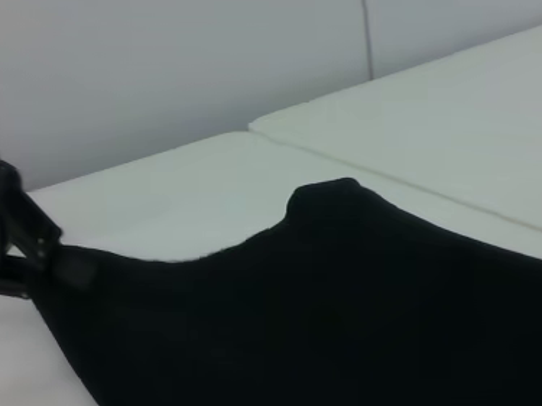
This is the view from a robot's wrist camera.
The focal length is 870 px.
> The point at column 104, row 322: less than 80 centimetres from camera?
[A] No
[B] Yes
[B]
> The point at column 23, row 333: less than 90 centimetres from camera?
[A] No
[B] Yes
[B]
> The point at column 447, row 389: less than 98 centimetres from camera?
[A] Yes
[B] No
[A]
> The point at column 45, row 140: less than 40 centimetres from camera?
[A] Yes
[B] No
[B]
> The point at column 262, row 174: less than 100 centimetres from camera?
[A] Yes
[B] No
[A]
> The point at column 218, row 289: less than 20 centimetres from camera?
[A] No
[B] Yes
[A]
